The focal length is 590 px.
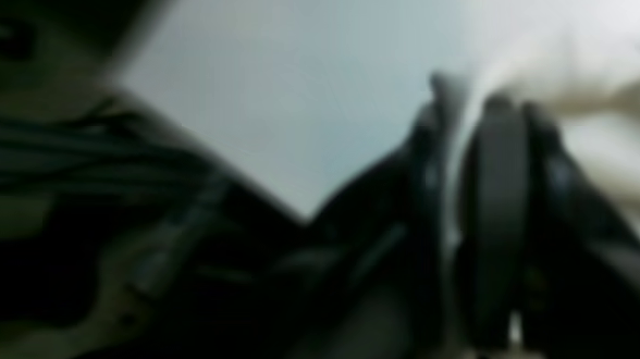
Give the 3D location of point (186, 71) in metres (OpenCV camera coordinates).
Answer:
(-0.048, -0.041, 0.245)

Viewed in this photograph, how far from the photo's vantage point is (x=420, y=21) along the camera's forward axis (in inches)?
8.70

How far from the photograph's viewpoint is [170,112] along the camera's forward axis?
0.25 m

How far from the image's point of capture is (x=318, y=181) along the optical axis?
22.8cm

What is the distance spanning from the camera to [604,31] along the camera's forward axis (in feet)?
0.66

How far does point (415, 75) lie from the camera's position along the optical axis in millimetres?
220

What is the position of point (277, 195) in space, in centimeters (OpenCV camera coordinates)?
(-1.4, 0.6, 23.2)

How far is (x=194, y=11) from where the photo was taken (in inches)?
9.67

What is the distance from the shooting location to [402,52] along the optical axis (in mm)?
222

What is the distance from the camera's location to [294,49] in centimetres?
23.4

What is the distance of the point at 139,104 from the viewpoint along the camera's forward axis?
0.25 meters
